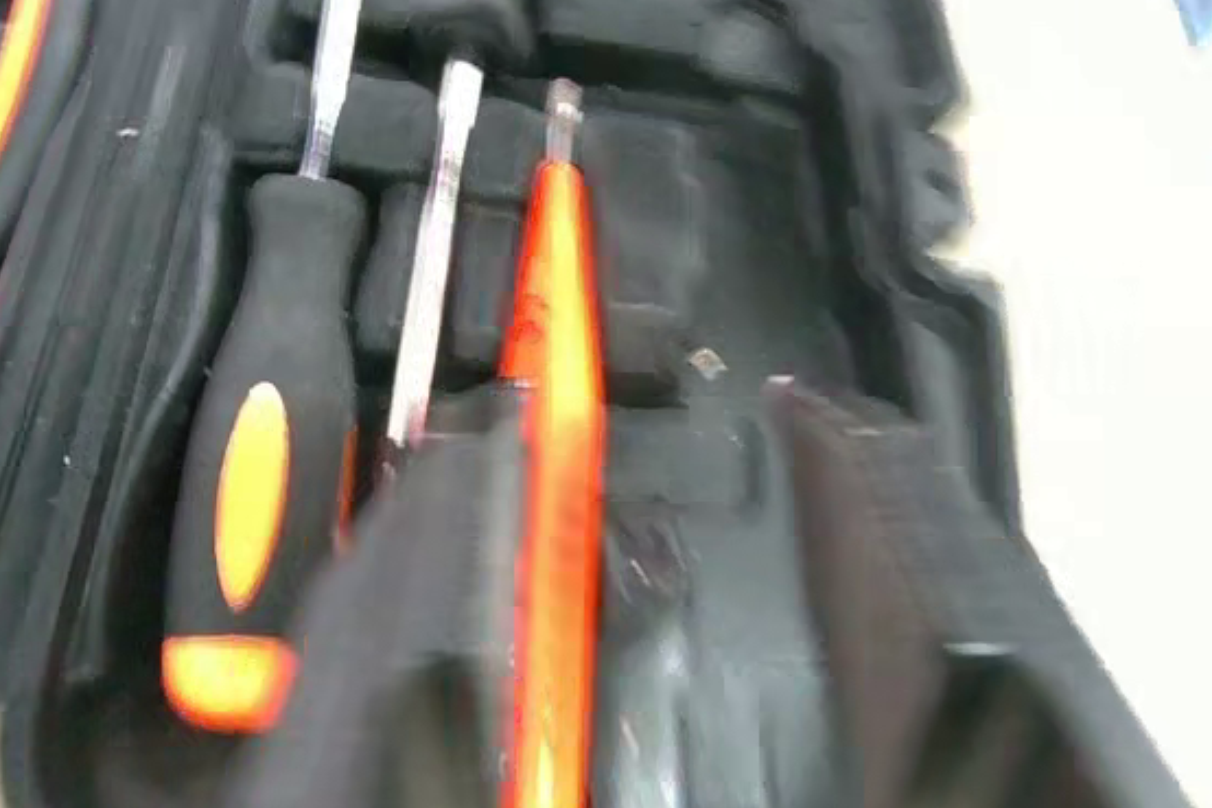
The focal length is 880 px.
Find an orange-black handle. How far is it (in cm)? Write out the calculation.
Position in the image: (270, 454)
Opposite edges: (226, 730), (318, 181)
Apparent span = sqrt((318 - 226)^2 + (730 - 181)^2) = 557 px
True span: about 8.3 cm
Depth = focal length * true span / apparent span = 880 * 8.3 / 557 = 13.1 cm
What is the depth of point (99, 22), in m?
0.144
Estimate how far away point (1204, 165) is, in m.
0.211
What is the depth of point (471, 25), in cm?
16.3
